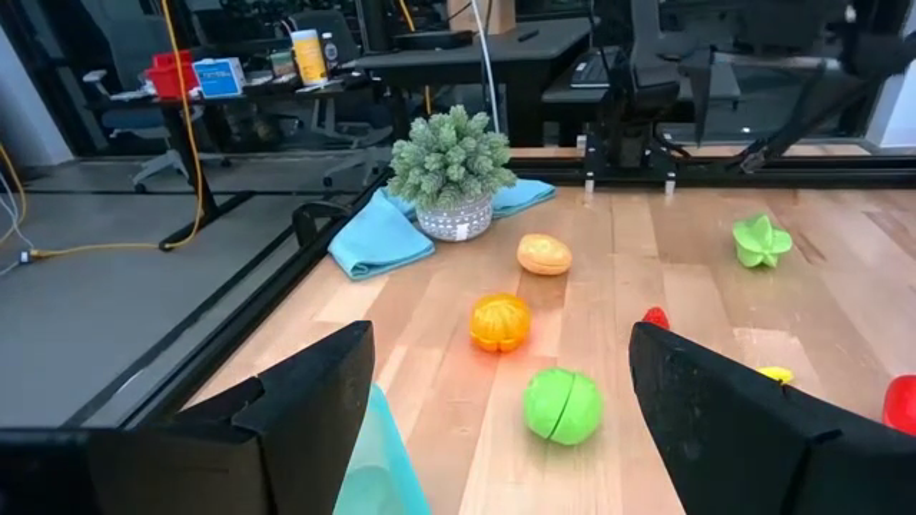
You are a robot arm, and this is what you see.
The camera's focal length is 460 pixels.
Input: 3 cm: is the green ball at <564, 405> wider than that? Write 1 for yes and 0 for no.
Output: 1
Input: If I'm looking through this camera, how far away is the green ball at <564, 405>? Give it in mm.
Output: 288 mm
